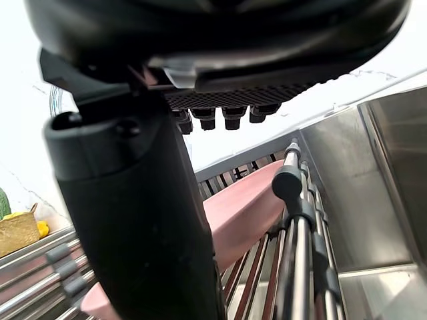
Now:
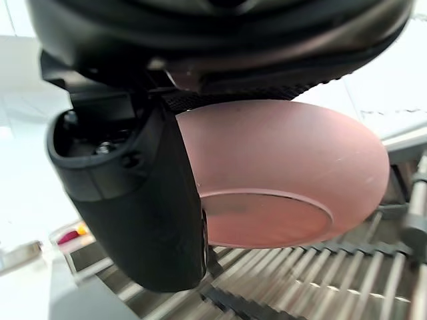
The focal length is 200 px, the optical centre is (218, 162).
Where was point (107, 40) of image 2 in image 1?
on the gripper
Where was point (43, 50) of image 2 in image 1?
on the gripper
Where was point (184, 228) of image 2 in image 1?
on the gripper
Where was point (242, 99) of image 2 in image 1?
moved
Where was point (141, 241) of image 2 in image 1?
on the gripper
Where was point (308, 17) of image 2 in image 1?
on the gripper
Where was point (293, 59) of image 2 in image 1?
on the gripper
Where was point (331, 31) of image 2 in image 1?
on the gripper
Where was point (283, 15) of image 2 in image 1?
on the gripper
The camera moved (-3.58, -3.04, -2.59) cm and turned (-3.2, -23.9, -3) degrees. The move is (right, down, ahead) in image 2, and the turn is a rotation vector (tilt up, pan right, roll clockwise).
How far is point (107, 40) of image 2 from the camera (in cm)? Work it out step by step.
Same point in image 1: it moves with the camera, so can't triangulate
Estimated depth ≈ 4.6 cm
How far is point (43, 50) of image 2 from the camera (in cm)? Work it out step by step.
Same point in image 1: it moves with the camera, so can't triangulate
Estimated depth ≈ 5.3 cm
